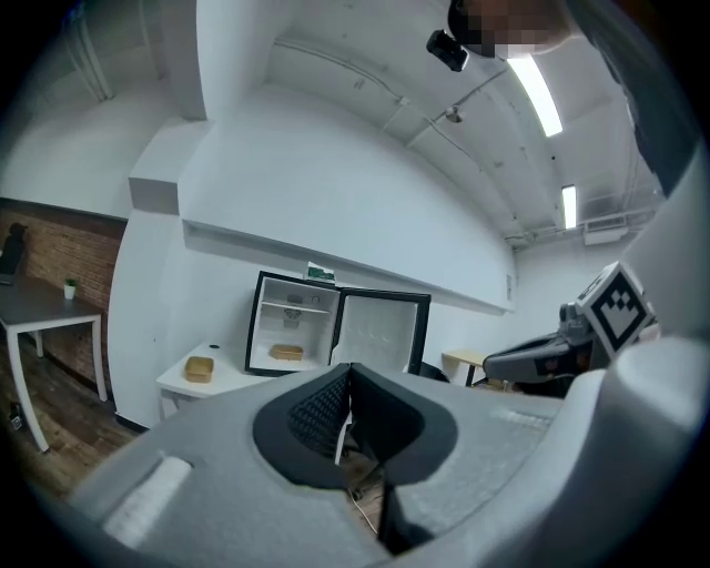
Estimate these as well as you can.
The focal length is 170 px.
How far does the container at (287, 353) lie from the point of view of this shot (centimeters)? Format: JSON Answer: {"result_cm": 82.6}
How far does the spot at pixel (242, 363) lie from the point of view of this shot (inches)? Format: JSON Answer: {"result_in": 29.2}
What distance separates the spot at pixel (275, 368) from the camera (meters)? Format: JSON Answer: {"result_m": 0.692}
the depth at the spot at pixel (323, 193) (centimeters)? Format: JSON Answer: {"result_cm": 112.9}
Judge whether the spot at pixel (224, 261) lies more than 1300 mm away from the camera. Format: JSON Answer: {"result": false}
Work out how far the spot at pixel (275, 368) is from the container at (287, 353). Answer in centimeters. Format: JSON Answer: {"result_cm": 13.6}
